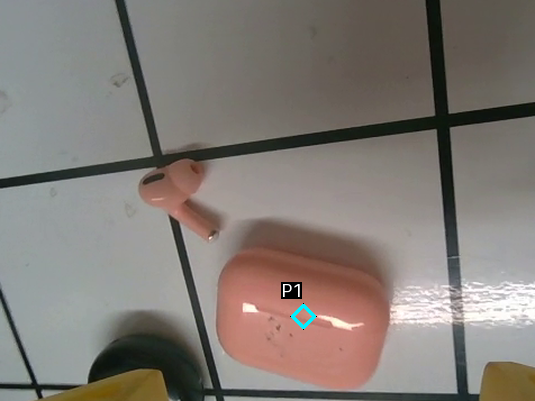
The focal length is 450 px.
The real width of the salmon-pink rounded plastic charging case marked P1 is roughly 0.06 m.
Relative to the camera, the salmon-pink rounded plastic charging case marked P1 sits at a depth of 0.15 m.
